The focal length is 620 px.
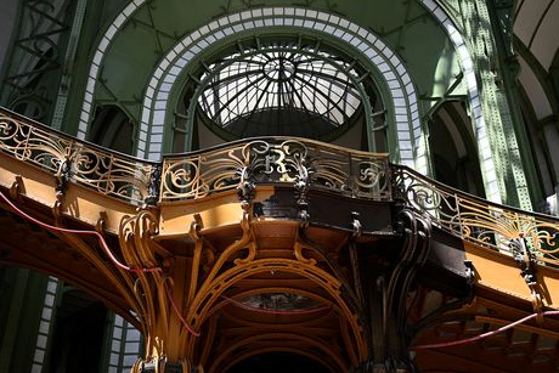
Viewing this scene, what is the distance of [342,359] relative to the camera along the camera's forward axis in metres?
9.96

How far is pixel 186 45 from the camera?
48.4ft

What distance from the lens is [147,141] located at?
43.6 ft

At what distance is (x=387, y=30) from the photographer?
14442 mm

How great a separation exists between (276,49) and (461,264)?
29.2 ft

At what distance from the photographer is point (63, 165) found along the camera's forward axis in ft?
24.0

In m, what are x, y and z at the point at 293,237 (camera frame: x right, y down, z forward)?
(0.16, 0.58, 6.97)

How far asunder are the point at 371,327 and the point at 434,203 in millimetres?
1823

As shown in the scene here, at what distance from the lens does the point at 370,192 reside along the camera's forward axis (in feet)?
24.7

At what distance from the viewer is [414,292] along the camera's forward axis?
7579 mm

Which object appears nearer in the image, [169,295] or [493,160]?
[169,295]

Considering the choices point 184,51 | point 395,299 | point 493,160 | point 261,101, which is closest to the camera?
point 395,299

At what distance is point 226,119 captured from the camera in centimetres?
2296

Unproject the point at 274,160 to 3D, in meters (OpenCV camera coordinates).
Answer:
(-0.07, -0.30, 7.36)

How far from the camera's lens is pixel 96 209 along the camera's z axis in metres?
7.26

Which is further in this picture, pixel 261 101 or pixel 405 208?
pixel 261 101

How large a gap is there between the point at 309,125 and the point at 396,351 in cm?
1694

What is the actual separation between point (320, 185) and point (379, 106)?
7.44 m

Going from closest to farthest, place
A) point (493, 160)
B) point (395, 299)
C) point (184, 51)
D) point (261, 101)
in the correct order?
point (395, 299), point (493, 160), point (184, 51), point (261, 101)

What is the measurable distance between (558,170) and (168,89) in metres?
9.57

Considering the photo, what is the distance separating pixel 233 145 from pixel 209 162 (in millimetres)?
362

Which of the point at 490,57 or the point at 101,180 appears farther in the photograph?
the point at 490,57

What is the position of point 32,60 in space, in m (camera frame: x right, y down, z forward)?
(-5.42, -2.77, 13.56)
